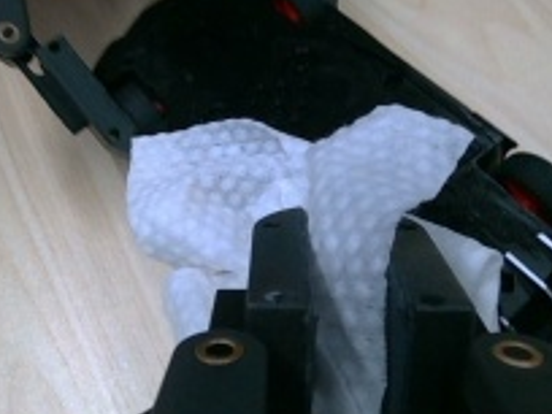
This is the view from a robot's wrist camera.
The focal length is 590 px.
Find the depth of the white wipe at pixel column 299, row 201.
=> roughly 0.095 meters
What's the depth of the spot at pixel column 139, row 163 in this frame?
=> roughly 0.114 meters
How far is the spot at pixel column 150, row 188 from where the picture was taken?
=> roughly 0.105 meters
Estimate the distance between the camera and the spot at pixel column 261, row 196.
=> roughly 0.099 meters
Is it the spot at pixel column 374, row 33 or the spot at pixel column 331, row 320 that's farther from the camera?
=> the spot at pixel column 374, row 33
